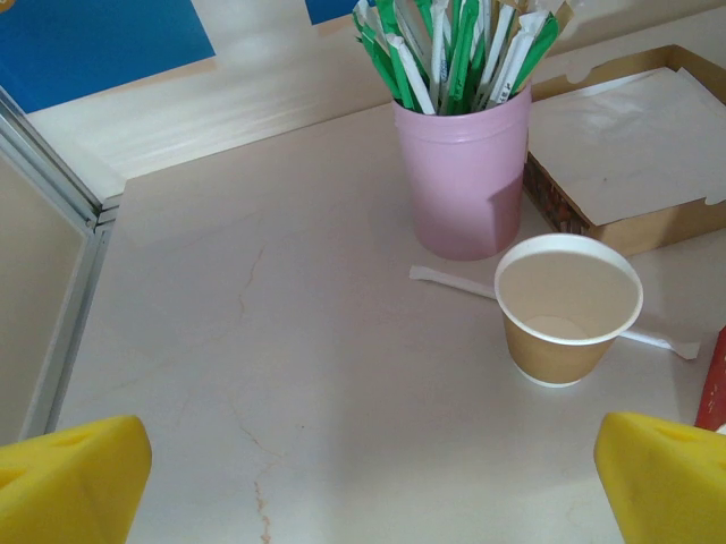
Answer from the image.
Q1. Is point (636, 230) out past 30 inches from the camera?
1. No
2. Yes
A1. 1.

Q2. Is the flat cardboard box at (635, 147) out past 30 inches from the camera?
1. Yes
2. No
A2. 2.

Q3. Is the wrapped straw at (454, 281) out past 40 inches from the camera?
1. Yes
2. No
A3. 2.

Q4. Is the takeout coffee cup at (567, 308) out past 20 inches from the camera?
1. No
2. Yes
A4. 1.

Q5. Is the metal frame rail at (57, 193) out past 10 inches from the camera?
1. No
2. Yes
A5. 2.

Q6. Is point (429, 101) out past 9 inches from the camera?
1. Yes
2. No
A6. 1.

